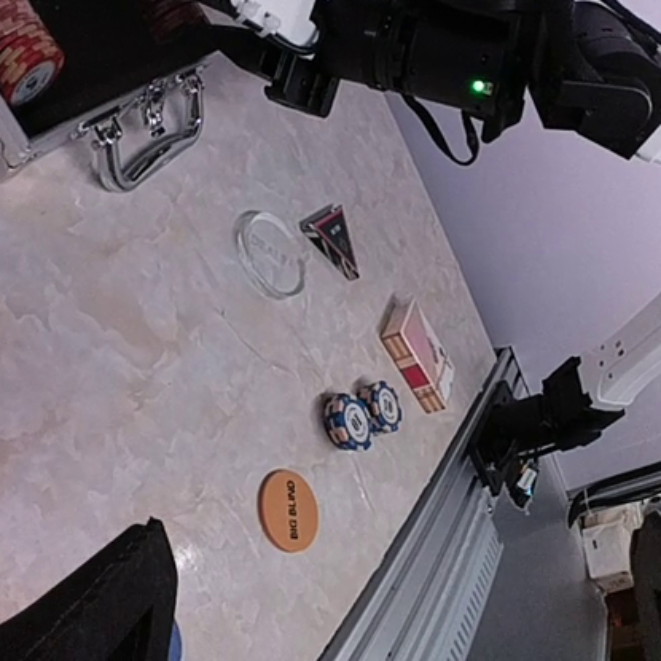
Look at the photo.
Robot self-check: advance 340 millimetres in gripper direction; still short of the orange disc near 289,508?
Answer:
no
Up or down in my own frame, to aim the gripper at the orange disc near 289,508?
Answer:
down
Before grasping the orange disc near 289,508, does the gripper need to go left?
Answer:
yes
